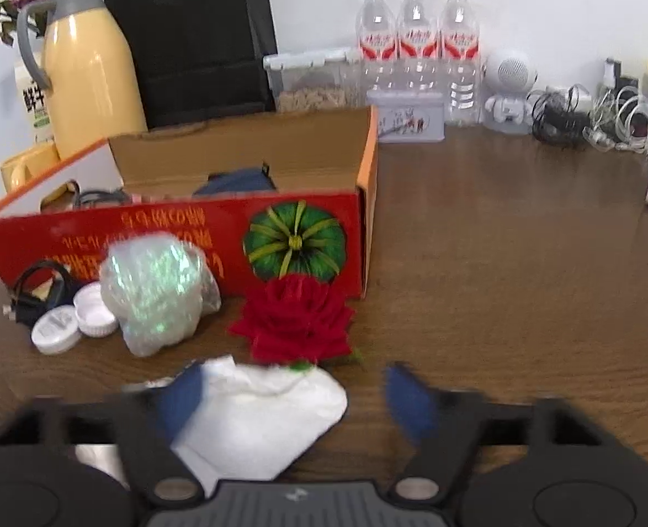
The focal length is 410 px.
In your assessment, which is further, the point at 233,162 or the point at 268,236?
the point at 233,162

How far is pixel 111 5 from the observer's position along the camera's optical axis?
502 millimetres

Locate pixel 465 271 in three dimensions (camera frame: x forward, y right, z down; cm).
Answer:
(26.5, 9.5, 0.5)

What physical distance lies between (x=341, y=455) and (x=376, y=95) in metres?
0.479

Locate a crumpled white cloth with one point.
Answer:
(264, 419)

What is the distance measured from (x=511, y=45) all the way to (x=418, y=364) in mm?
598

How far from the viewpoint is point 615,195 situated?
357 mm

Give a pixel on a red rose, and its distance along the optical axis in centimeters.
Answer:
[297,320], 19.0 centimeters

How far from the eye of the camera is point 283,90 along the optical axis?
53.3 cm

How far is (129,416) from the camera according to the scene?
7.5 centimetres

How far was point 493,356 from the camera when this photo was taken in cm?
19.7

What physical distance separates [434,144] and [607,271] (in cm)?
32.4

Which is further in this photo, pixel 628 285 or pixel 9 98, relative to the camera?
pixel 9 98

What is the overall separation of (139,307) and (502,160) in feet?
1.419

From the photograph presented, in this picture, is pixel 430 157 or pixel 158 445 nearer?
pixel 158 445

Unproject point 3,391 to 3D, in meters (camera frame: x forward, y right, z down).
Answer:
(0.189, -0.198, 0.080)

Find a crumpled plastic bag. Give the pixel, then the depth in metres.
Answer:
[157, 291], 0.197 metres

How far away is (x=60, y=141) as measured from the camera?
47.1 cm

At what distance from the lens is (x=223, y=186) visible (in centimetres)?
30.0

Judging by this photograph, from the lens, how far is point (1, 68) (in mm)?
661
